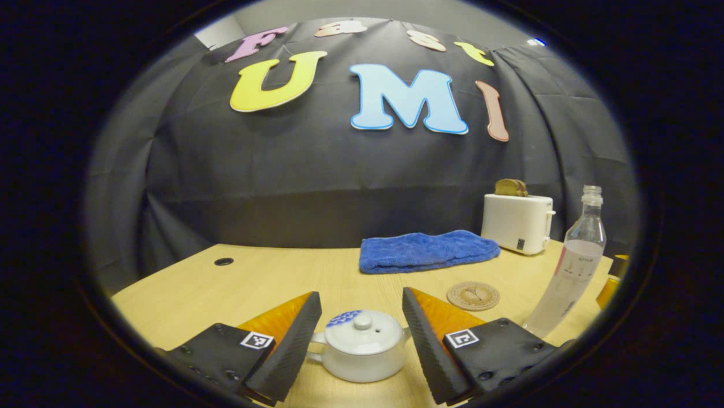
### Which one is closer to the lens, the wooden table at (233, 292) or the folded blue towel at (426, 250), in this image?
wooden table

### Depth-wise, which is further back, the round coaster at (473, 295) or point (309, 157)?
point (309, 157)

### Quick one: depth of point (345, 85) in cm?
49.7

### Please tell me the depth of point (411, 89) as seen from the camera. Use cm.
50.6

